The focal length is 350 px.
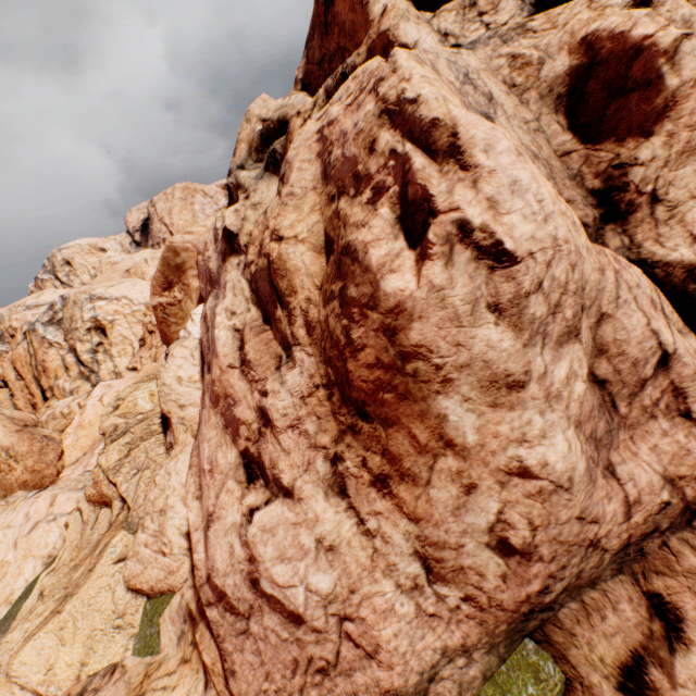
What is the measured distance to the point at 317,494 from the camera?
3408 mm

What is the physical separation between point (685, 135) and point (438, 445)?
3.71m

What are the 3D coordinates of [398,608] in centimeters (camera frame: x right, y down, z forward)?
(47, 244, 326)

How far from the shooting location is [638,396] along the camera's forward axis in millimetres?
3020

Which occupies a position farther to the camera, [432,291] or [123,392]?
[123,392]

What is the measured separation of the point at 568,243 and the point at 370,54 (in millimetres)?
4594

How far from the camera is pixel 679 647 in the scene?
262 cm

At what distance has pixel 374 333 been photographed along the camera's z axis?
9.31 ft

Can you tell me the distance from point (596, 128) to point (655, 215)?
3.69ft

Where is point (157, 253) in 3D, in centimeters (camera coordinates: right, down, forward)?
(-3219, -1586, 5869)

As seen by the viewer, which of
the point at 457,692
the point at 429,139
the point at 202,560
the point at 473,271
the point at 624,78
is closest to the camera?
the point at 473,271

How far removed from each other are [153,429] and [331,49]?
29.5 ft

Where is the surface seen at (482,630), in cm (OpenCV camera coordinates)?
(118, 248, 306)

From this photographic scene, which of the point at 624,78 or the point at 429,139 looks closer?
the point at 429,139

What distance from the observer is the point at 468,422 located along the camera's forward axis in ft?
8.93

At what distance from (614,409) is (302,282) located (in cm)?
320

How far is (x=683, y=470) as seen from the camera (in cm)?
296

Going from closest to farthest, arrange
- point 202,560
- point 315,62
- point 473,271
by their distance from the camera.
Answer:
point 473,271 → point 202,560 → point 315,62

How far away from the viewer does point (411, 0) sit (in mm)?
7184

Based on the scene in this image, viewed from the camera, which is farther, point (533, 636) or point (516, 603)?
point (533, 636)

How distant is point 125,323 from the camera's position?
40281 mm

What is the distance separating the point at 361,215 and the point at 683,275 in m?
3.10

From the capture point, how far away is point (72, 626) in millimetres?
6273
